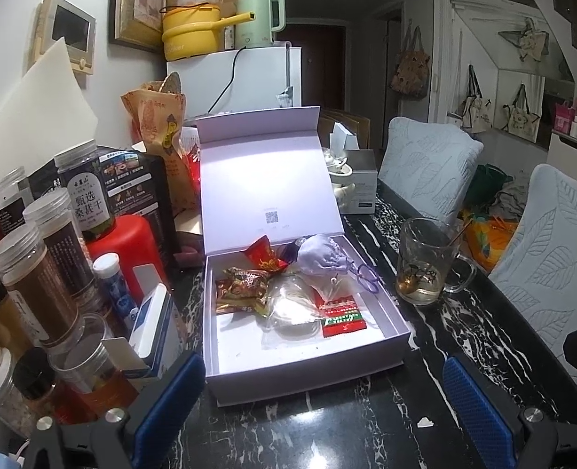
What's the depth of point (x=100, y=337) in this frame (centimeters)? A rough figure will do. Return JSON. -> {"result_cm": 23}
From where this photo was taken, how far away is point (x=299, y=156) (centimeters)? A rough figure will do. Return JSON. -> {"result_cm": 51}
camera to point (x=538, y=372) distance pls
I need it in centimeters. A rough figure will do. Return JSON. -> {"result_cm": 24}
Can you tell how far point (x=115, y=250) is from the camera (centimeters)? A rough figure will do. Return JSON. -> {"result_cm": 30}
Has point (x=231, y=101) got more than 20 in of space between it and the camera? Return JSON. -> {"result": true}
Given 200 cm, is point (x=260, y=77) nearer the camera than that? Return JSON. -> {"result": true}
